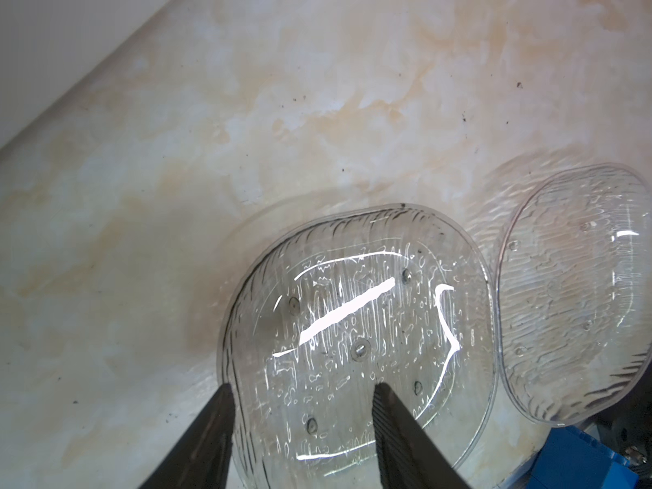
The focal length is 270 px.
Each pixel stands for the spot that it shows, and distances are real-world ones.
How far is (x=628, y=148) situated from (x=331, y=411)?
0.867 feet

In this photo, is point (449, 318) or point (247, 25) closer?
point (247, 25)

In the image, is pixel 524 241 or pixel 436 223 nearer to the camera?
pixel 436 223

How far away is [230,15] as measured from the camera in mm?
116

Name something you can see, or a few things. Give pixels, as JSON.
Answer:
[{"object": "grey glass plate", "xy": [356, 331]}, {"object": "clear glass plate", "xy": [581, 296]}]

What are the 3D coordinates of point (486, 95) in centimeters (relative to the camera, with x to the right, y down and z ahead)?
(9.3, -8.2, 16.6)

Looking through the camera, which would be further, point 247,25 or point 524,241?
point 524,241

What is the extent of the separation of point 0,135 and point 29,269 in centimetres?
4.8

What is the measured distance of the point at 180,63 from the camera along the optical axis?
111 mm

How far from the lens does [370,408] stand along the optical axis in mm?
158

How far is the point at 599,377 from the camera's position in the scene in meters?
0.22

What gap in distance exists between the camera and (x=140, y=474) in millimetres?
122

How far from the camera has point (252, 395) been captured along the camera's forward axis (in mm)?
135

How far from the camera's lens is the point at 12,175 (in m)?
0.10

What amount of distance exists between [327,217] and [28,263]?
12.7 cm

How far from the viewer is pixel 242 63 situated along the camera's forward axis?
120 mm

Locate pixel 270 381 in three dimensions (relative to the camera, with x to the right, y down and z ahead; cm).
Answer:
(-2.8, 6.5, 13.7)

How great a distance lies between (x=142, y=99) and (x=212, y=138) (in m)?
0.03
